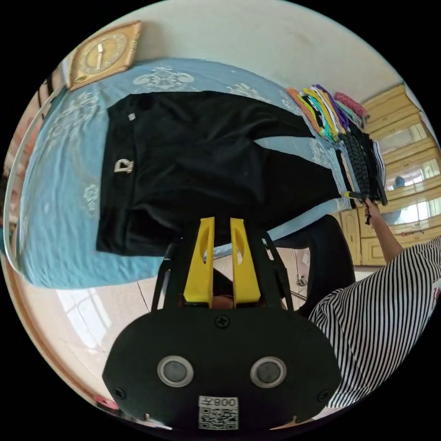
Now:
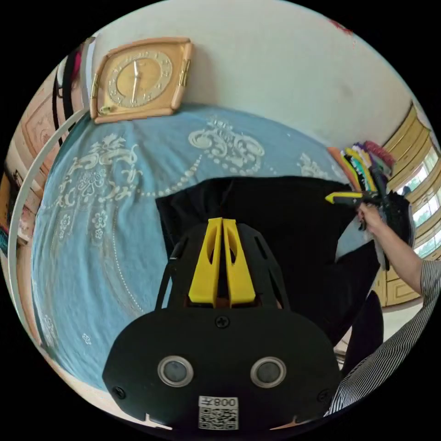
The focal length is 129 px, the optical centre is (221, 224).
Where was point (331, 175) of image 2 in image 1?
[276, 103]
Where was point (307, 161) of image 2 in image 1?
[243, 87]
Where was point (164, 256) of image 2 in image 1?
[102, 135]
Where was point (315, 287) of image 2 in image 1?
[212, 149]
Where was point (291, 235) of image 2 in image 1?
[193, 118]
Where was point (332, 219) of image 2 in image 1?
[255, 121]
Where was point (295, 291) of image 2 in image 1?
[186, 146]
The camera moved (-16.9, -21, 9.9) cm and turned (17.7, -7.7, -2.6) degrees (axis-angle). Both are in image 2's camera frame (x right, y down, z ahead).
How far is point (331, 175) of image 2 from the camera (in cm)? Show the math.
Match in image 1: (276, 103)
Lens distortion: too large to triangulate
Depth by eye ≈ 48.0 cm
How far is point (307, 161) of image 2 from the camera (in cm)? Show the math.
Match in image 1: (243, 87)
Lens distortion: too large to triangulate
Depth by eye ≈ 43.5 cm
